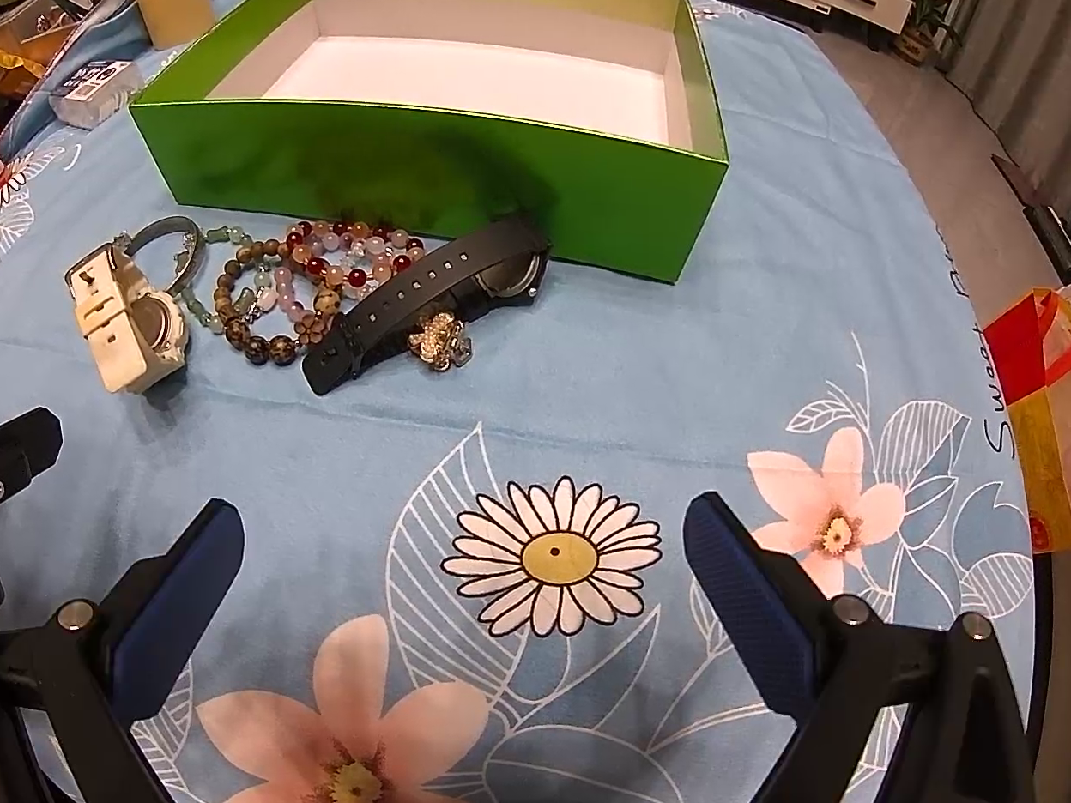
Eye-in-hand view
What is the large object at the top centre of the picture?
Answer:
An open, empty green box
how far away is the empty green box located at (439, 168) from the camera in this shot
No need to be exact.
Answer:
approximately 206 mm
Does the small gold charm located at (442, 340) measure less than 50 mm from side to side? (Y/N)
Answer:
Y
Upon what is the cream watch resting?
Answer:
The cream watch is resting on a blue cloth with a floral pattern.
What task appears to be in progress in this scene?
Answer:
Tidying accessories, probably into a box
